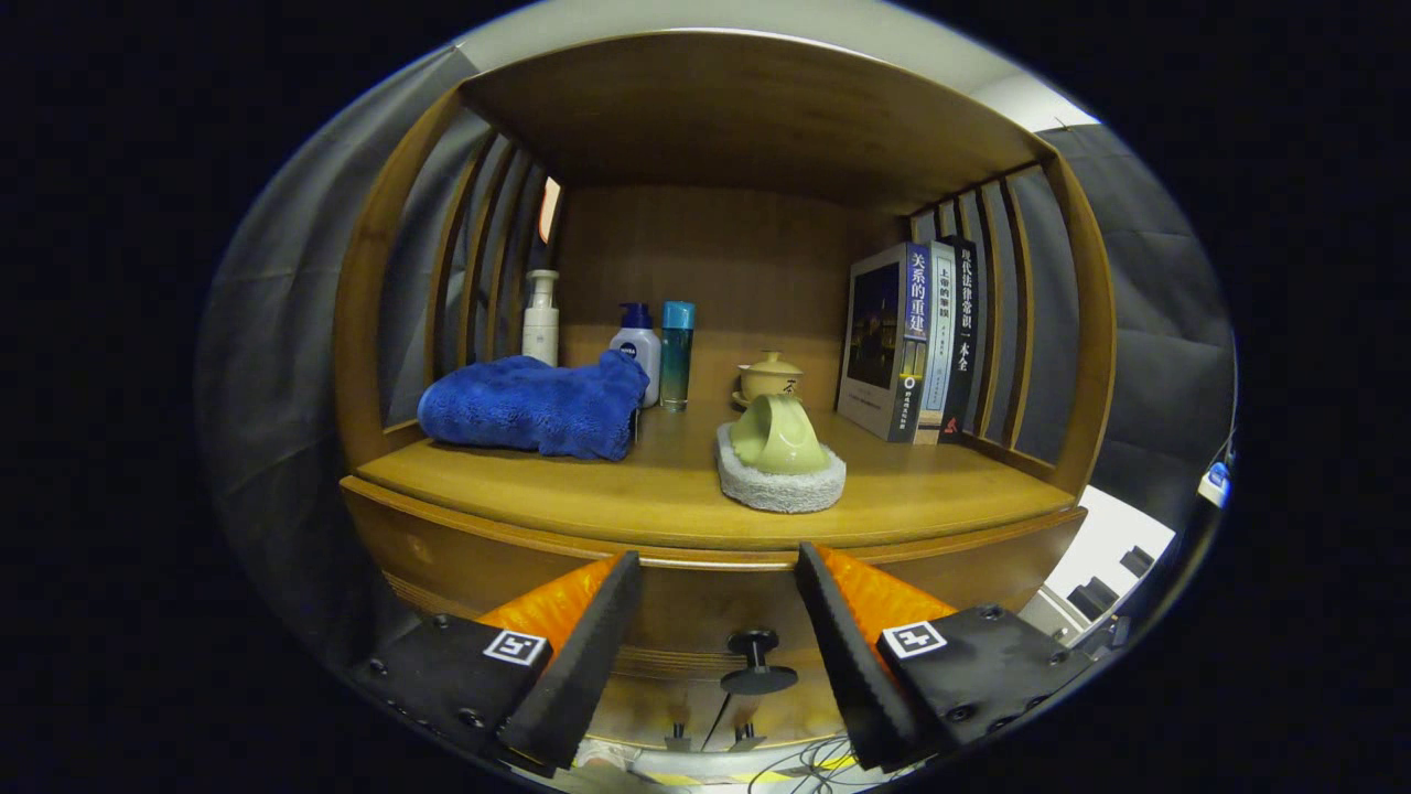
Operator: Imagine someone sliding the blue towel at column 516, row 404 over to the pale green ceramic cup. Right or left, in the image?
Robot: Right.
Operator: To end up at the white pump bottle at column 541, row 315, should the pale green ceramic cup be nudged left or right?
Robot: Left.
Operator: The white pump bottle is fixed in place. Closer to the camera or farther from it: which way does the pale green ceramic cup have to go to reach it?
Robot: Farther.
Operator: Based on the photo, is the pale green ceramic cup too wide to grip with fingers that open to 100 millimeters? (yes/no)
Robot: No.
